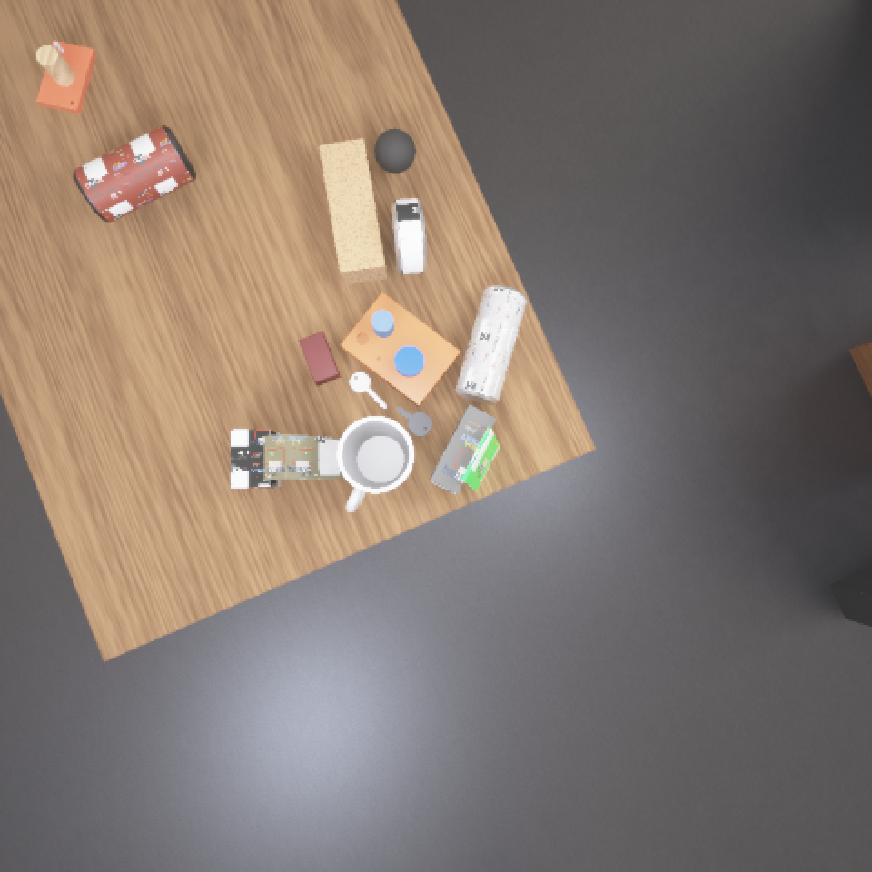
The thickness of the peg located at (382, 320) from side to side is 26 mm.
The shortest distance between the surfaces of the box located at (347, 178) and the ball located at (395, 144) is 10 mm.
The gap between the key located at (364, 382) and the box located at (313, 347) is 12 mm.
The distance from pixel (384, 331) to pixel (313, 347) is 90 mm.
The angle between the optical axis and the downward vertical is 5°.
